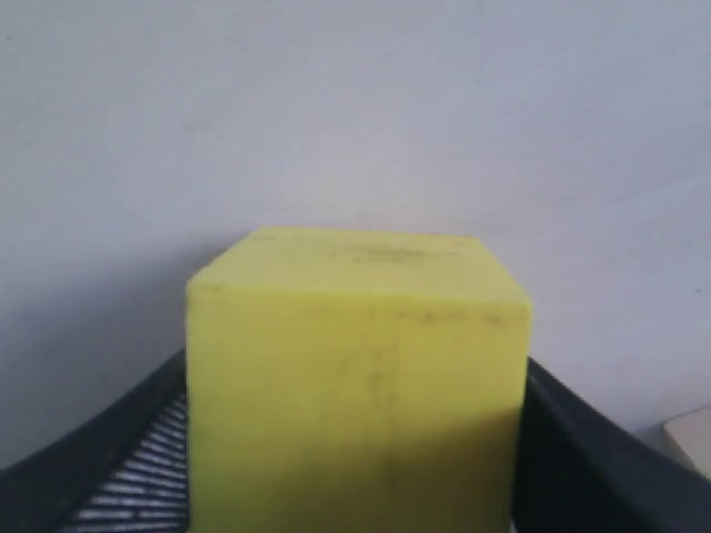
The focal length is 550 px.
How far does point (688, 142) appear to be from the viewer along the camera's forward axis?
0.480ft

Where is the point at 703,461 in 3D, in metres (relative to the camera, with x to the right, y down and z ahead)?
(0.096, 0.060, 0.150)

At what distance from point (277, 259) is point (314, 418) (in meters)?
0.031

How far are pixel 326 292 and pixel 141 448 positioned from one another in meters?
0.034

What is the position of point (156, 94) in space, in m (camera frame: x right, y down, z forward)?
(-0.055, -0.041, 0.154)

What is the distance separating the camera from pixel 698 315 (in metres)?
0.158

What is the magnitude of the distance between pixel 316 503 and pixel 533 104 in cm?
11.1

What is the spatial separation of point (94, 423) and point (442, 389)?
0.054 meters

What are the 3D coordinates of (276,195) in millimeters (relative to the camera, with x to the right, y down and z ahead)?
(-22, -13, 158)

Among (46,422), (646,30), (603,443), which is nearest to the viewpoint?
(603,443)

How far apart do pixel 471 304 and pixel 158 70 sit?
0.114 m

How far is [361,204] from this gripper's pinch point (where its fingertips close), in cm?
5.7

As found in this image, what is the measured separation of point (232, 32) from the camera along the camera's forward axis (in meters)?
0.148

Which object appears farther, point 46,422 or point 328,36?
point 46,422

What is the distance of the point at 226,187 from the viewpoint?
0.521ft

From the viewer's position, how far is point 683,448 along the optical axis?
6.18 inches

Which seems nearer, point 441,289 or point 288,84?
point 441,289

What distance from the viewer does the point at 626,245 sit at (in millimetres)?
154

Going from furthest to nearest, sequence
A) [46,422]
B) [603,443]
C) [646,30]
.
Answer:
[46,422]
[646,30]
[603,443]

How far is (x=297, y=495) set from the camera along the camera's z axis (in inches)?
3.69

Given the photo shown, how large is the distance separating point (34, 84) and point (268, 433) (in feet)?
0.411

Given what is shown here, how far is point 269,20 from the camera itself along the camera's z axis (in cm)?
14.6

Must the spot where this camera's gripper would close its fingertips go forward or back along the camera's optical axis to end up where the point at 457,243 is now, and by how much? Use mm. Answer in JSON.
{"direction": "forward", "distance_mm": 19}

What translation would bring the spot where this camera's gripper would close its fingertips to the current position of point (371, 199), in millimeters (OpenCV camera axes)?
(4, -44, 37)

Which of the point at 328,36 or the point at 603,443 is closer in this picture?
the point at 603,443

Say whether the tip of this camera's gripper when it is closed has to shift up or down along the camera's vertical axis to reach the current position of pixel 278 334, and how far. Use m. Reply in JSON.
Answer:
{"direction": "up", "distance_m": 0.017}

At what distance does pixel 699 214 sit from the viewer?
151mm
